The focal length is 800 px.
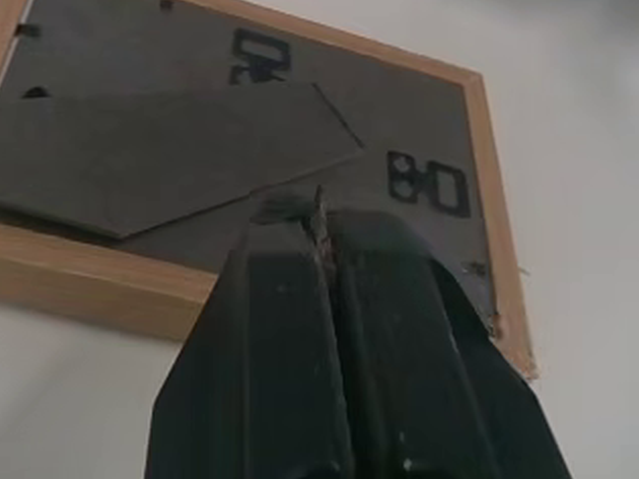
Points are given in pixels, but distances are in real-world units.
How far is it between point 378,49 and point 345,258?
18.9 centimetres

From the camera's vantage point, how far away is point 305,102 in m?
0.225

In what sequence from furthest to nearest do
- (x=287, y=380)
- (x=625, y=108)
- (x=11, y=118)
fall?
(x=625, y=108) > (x=11, y=118) > (x=287, y=380)

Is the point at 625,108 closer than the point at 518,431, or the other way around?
the point at 518,431

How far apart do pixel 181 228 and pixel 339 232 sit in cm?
11.0

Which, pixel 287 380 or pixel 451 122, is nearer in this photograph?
pixel 287 380

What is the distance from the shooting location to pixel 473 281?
21.7 cm

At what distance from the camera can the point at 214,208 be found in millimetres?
192

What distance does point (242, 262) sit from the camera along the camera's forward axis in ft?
0.251

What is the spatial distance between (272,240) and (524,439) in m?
0.029

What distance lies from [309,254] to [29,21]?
6.28 inches

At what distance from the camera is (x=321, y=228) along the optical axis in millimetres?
83

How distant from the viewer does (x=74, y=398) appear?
18.1cm

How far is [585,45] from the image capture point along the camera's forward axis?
34.9cm

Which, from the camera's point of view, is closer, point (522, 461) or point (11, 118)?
point (522, 461)

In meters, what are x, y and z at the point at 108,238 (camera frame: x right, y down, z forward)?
(-0.048, 0.000, 0.178)

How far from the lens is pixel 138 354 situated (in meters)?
0.192

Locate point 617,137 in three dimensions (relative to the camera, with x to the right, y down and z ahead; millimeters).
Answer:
(117, -41, 322)

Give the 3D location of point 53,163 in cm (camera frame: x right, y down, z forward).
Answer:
(-6.1, -1.8, 17.9)

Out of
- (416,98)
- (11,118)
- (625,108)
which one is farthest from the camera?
(625,108)

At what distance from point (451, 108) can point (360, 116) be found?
0.036 metres

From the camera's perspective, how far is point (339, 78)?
238 mm
